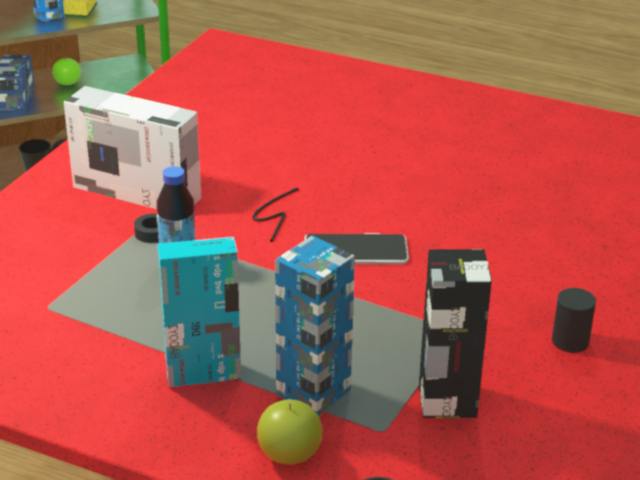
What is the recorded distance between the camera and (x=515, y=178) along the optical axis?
2081mm

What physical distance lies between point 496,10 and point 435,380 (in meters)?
3.184

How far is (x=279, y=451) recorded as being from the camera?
1481mm

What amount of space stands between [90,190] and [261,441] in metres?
0.688

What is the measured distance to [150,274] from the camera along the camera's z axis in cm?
183.9

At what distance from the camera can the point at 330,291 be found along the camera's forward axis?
149.9 centimetres

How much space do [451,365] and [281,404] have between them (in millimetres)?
213

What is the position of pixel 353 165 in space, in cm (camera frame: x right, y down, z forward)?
(5.6, -12.4, 211.0)

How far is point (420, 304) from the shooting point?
1.789 meters

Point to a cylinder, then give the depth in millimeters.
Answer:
(573, 320), 1672 millimeters

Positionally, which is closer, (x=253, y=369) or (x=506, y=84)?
(x=253, y=369)

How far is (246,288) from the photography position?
71.39 inches

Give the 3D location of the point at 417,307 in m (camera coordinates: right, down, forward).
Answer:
(0.137, 0.095, 1.783)

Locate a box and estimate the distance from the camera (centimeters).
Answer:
[200, 310], 157.2 centimeters

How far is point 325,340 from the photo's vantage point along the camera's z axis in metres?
1.532

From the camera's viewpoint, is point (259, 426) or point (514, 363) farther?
point (514, 363)

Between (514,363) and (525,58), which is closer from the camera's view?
(514,363)

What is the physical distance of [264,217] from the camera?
77.28 inches

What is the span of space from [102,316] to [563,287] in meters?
0.658
